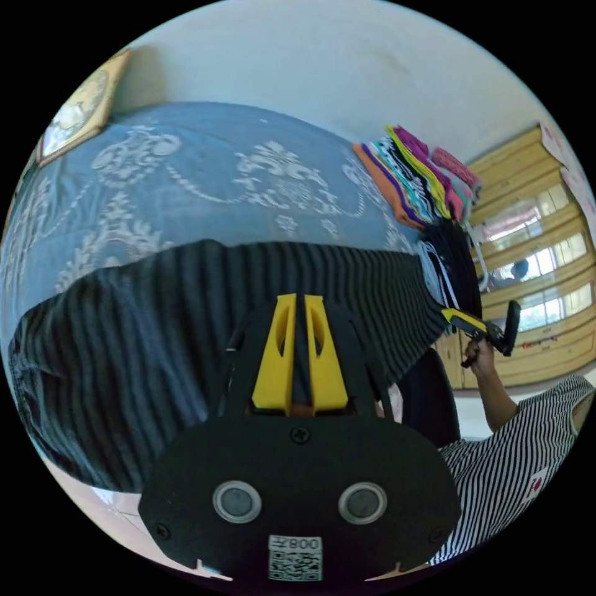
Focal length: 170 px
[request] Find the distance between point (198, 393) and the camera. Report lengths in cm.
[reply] 20.3 centimeters
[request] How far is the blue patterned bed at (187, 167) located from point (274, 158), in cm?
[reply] 25.8 centimeters
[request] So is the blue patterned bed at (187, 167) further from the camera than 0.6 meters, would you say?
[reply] nope
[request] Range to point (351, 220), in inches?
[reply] 20.0 inches
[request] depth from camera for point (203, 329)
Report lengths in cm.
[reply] 22.9 centimeters
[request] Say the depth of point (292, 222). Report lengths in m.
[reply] 0.393 meters
